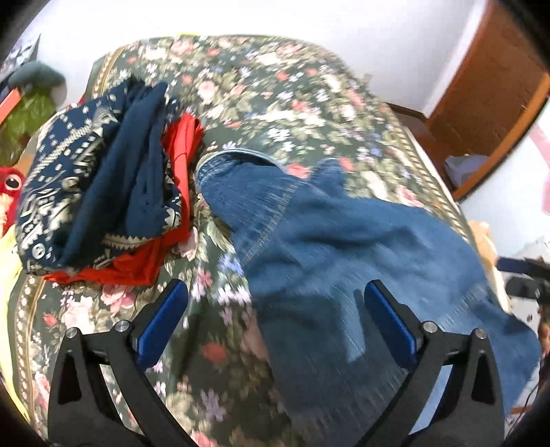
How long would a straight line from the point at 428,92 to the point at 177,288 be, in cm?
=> 231.1
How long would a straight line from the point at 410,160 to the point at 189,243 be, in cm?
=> 41.3
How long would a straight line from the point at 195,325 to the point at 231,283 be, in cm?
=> 4.9
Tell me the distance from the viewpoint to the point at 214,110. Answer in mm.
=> 317
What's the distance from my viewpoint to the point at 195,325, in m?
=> 0.151
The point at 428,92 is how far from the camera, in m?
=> 1.309
